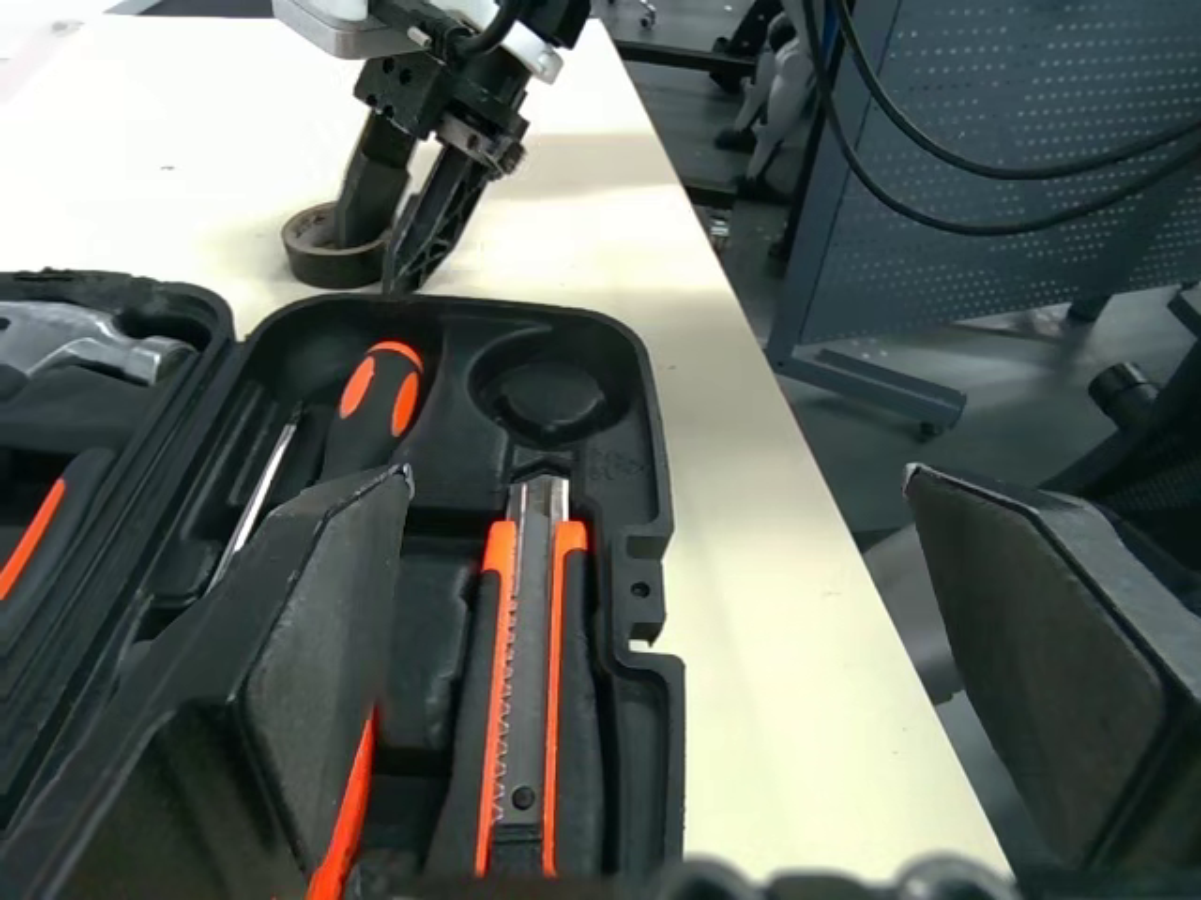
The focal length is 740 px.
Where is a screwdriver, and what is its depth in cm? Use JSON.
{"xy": [378, 407], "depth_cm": 24.1}
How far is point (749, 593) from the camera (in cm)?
22.1
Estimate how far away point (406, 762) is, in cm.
16.9
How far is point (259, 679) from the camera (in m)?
0.060
